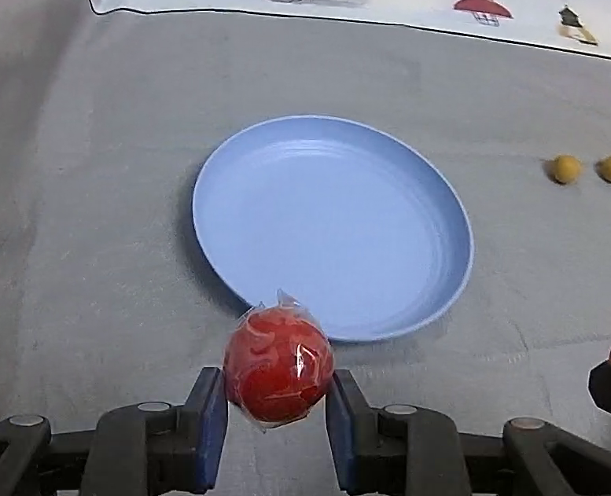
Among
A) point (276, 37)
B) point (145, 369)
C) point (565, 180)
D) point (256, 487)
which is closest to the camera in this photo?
point (256, 487)

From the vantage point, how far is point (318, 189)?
0.448 m

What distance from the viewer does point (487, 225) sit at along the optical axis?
0.466m

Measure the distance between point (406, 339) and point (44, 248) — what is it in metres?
0.253

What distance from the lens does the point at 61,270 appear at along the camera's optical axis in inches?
14.32

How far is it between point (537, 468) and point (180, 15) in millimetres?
592

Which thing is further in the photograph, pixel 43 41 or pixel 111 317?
pixel 43 41

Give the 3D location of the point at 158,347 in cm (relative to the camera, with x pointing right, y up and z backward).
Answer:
(-9.0, -6.2, -35.0)

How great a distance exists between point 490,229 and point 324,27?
29.2cm

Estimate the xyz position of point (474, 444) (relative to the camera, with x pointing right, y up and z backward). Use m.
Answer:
(0.030, -0.035, -0.097)

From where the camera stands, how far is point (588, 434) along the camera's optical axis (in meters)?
0.361

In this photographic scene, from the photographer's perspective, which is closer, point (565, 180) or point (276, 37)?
point (565, 180)

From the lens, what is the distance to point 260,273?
1.287ft

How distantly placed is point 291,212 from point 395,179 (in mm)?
94

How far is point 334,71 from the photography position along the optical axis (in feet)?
1.819

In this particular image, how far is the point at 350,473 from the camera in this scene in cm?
9.9

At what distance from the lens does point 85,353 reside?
0.335m

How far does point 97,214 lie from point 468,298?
0.901ft

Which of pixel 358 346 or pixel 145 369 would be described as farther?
pixel 358 346

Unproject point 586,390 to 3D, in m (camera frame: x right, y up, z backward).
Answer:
(0.205, -0.103, -0.383)

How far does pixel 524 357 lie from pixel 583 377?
0.169 feet

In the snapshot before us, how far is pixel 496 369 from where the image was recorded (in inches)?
15.13

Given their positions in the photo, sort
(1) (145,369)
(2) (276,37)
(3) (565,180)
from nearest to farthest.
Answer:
(1) (145,369) → (3) (565,180) → (2) (276,37)
